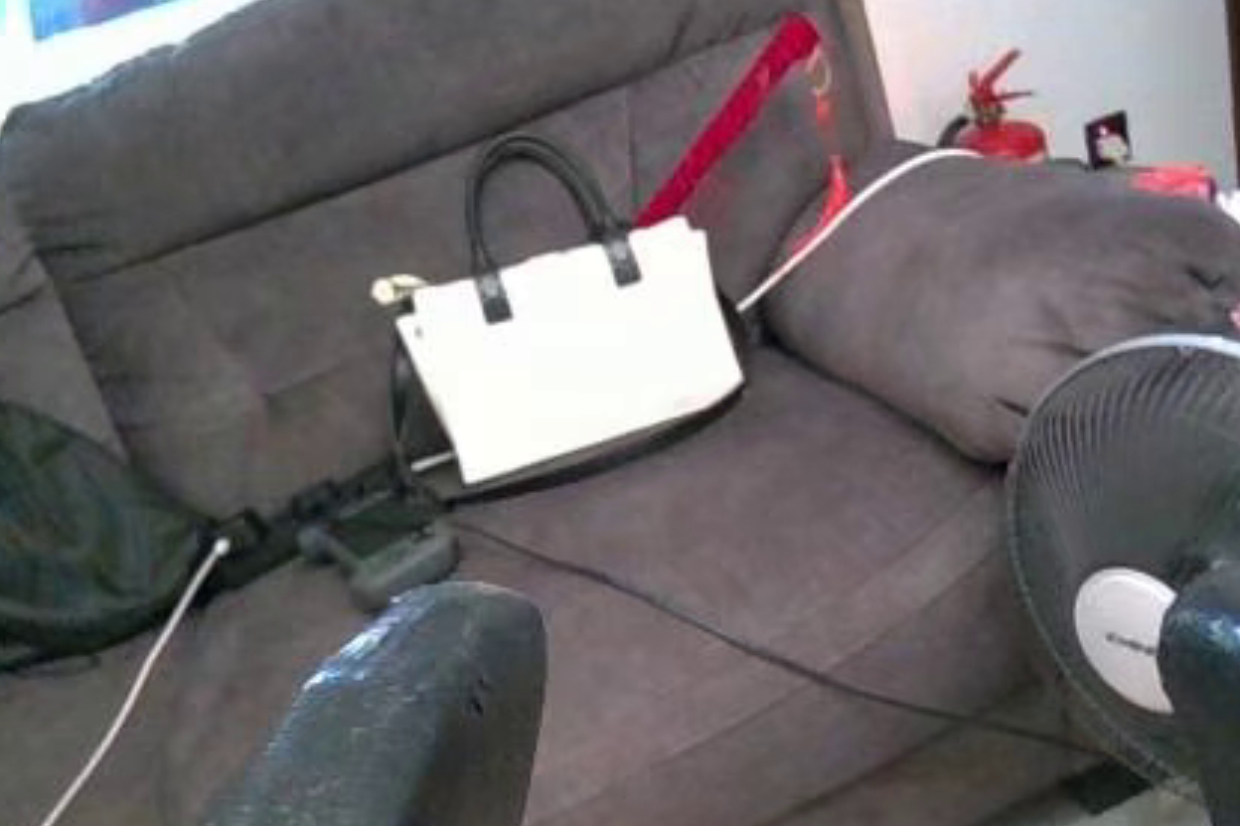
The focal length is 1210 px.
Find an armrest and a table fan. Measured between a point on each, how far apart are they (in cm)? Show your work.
Armrest: at (985, 275), depth ≈ 97.6 cm
Table fan: at (1175, 457), depth ≈ 75.1 cm
Offset across the image ≈ 18.5 cm
Depth offset = 97.6 − 75.1 = 22.5 cm
Total distance = √(offset across the image² + depth offset²) = √(18.5² + 22.5²) = 29.1 cm
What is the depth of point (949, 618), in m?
0.94
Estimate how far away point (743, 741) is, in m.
0.92
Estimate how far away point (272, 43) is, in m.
1.21
